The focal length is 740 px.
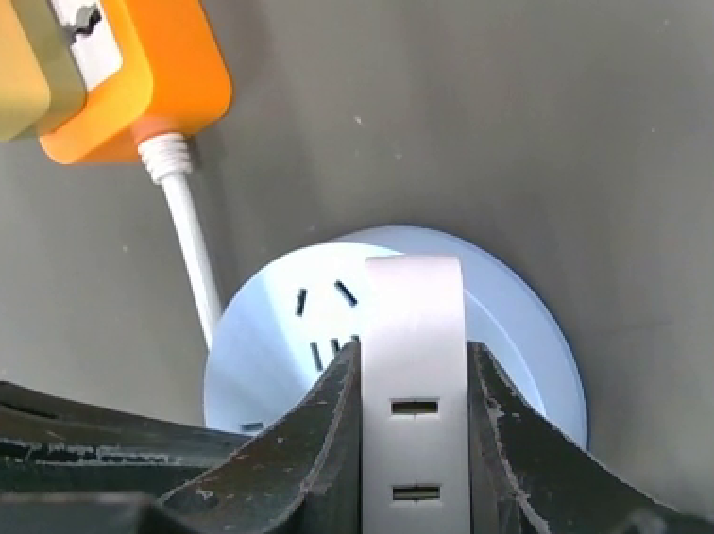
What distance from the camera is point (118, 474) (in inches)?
6.16

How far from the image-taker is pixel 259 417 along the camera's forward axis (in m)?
0.201

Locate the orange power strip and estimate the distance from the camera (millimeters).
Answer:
(148, 48), 201 millimeters

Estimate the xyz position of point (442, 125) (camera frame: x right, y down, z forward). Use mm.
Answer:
(22, -36, 189)

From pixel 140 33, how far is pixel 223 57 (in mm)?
27

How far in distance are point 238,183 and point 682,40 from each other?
130 millimetres

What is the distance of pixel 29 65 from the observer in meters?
0.196

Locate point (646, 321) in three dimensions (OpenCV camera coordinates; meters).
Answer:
(0.069, 0.013, 0.171)

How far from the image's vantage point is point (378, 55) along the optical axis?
195 mm

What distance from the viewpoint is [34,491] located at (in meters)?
0.151

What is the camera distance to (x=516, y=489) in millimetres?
79

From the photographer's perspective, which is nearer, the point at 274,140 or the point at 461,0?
the point at 461,0

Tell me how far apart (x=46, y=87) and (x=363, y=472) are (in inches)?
5.51

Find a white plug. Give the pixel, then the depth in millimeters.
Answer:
(407, 525), 113 millimeters

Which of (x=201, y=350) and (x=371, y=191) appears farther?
(x=201, y=350)

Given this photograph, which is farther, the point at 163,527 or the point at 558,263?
the point at 558,263

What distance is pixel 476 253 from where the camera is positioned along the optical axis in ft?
0.598

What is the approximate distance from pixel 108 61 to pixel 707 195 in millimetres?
156

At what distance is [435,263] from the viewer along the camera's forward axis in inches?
4.78
